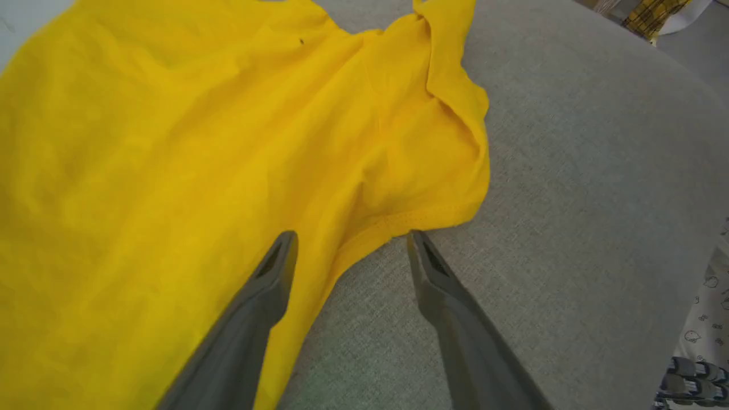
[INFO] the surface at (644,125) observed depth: 22 cm
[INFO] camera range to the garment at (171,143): 16 cm
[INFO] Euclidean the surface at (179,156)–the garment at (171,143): 1 cm
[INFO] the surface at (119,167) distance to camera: 15 cm
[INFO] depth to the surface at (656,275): 17 cm
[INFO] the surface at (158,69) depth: 18 cm
